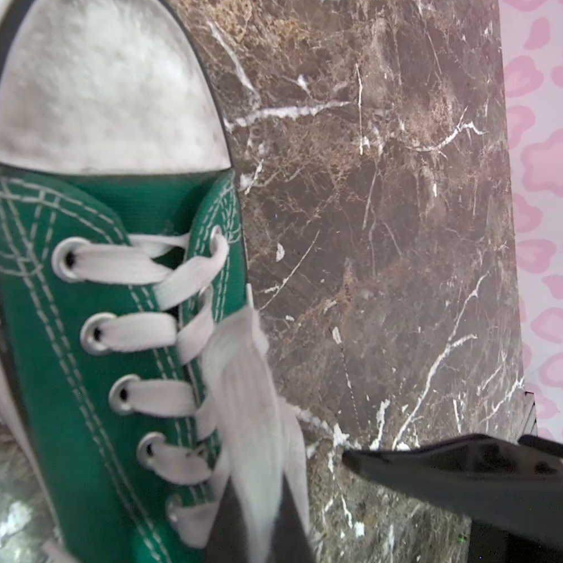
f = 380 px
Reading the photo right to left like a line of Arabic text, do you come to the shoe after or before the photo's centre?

After

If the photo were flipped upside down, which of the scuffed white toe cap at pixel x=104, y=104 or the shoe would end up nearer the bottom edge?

The scuffed white toe cap

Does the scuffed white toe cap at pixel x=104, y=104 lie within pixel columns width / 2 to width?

No

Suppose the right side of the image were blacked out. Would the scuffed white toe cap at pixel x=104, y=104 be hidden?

No

